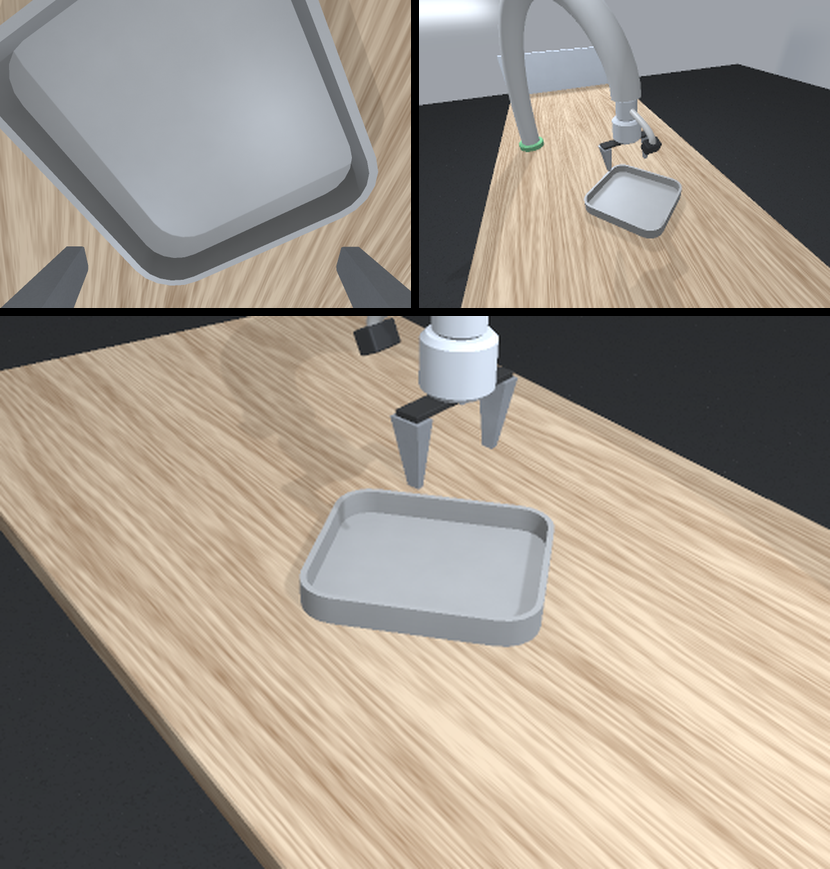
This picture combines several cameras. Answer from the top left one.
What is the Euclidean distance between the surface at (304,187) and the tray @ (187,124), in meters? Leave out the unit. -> 0.11
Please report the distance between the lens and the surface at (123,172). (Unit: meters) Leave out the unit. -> 0.22
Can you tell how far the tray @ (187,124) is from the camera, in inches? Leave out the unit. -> 8
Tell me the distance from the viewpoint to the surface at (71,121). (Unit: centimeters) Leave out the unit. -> 20
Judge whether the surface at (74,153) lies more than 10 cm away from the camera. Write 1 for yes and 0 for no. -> 1
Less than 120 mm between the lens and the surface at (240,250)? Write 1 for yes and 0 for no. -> 0
